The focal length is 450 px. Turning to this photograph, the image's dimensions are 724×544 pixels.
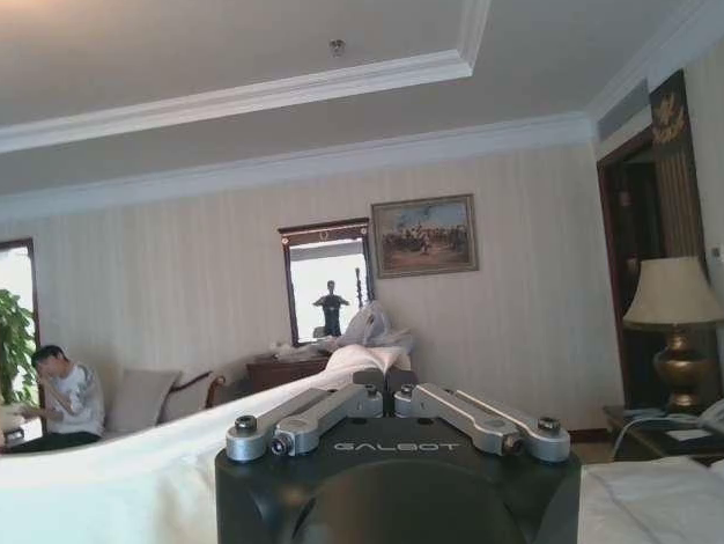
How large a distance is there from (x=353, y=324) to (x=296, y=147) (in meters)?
1.44

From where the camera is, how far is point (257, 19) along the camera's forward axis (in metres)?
2.07

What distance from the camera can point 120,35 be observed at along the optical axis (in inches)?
81.42

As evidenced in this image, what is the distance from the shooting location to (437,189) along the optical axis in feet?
11.76

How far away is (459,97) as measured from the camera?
2.93 metres

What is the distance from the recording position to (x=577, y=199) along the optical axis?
11.290 ft

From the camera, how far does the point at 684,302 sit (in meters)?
2.01

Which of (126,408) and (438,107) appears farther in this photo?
(126,408)

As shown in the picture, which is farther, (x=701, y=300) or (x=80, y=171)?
(x=80, y=171)

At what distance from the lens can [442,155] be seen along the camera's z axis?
11.768ft

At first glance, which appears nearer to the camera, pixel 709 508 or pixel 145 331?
pixel 709 508

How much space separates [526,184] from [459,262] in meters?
0.79

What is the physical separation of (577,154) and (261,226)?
2545 millimetres

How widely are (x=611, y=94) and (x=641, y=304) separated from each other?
63.99 inches

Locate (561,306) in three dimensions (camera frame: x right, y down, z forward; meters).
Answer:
(1.516, 0.259, 3.439)

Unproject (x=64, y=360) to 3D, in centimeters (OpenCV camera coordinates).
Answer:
(-217.0, 64.6, 326.3)

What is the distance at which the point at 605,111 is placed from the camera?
3.17 meters

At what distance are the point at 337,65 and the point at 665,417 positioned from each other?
244.7 centimetres

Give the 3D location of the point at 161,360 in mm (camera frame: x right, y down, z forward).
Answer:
(-1709, 755, 3838)

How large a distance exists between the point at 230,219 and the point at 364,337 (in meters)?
1.58

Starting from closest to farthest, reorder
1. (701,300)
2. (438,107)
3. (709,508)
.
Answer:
1. (709,508)
2. (701,300)
3. (438,107)

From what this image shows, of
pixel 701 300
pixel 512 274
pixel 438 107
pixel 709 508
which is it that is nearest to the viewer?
pixel 709 508

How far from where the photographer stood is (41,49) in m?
2.10
